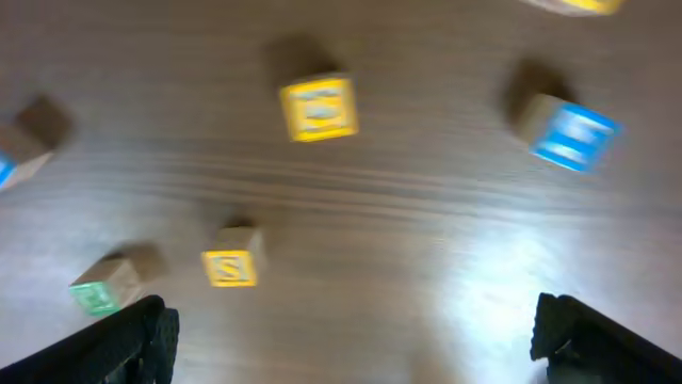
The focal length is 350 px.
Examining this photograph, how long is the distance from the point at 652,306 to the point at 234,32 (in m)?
0.363

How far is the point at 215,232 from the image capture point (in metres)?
0.261

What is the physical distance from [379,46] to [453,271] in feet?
0.563

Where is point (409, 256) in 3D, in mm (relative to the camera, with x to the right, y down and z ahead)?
(54, 49, 261)

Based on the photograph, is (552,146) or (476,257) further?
(476,257)

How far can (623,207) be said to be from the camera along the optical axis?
0.764ft

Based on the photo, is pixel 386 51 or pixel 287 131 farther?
pixel 287 131

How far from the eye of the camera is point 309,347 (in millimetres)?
310

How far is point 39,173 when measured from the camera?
9.78 inches

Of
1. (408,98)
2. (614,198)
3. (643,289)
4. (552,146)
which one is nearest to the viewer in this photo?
(552,146)

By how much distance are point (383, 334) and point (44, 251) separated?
0.290m

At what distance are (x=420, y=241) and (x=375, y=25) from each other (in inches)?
5.87

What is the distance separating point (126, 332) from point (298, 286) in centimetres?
21.3

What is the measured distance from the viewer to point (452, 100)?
20.9 cm

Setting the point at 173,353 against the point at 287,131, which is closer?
the point at 173,353

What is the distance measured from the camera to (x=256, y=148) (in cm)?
23.0

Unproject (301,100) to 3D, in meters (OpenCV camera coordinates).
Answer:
(-0.020, -0.048, 0.185)

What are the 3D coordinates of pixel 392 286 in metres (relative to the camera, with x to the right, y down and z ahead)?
(0.043, 0.076, 0.274)

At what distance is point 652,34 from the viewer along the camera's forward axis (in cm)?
18.8

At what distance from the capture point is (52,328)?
319 mm

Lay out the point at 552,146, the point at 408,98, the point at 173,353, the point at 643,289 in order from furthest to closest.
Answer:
the point at 643,289, the point at 408,98, the point at 552,146, the point at 173,353

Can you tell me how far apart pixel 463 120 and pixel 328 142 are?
85 millimetres

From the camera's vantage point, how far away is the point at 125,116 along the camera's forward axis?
226 mm
